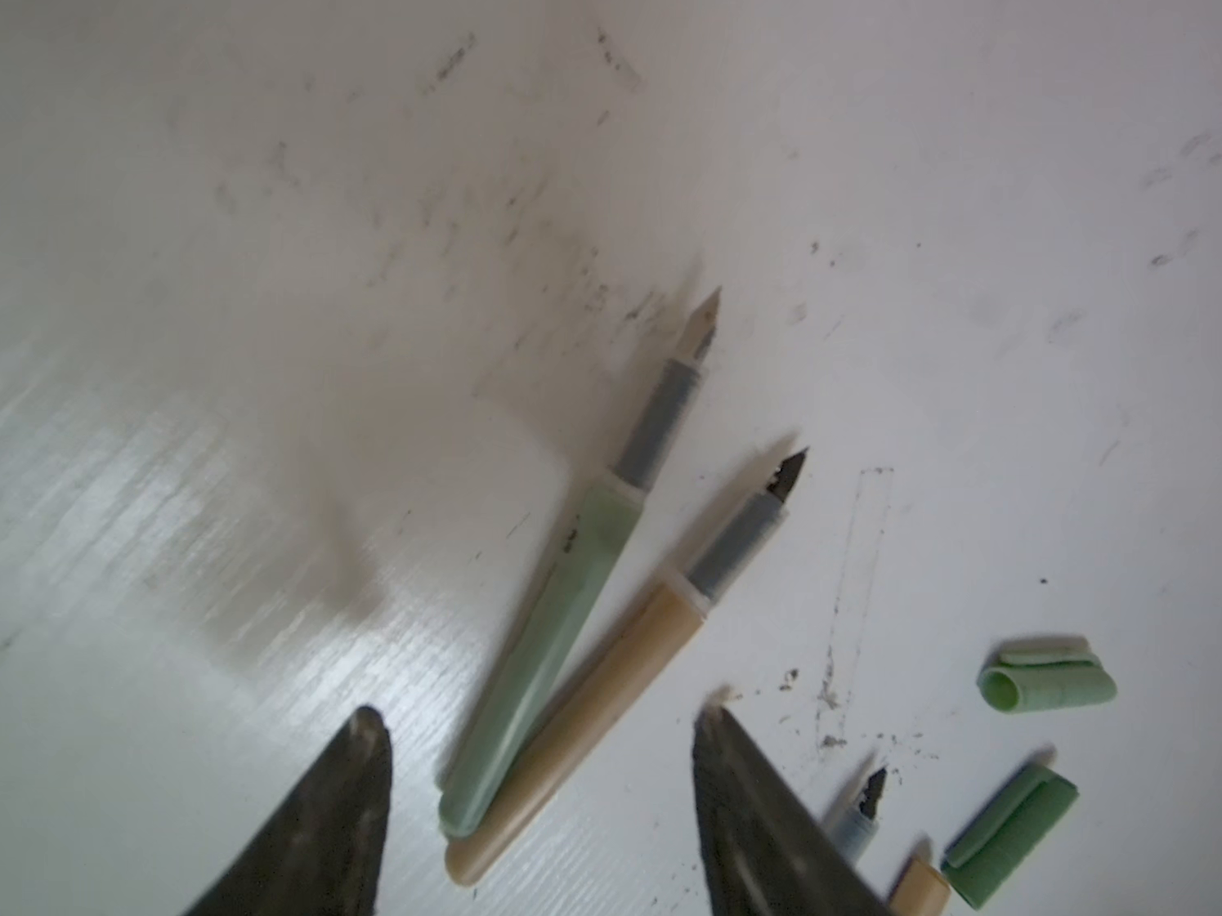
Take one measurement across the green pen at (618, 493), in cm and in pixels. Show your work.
True span ≈ 12.8 cm
Endpoints: (446, 833), (718, 296)
Span in the image = sqrt((718 - 446)^2 + (833 - 296)^2) = 602 px
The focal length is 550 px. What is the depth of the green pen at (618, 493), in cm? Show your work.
Distance from the camera = focal length * true span / span in the image = 550 * 12.8 / 602 = 11.7 cm
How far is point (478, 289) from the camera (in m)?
0.103
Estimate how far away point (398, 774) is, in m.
0.123
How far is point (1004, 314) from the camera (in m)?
0.148
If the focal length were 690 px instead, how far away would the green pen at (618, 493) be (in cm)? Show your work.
Distance from the camera = focal length * true span / span in the image = 690 * 12.8 / 602 = 14.7 cm
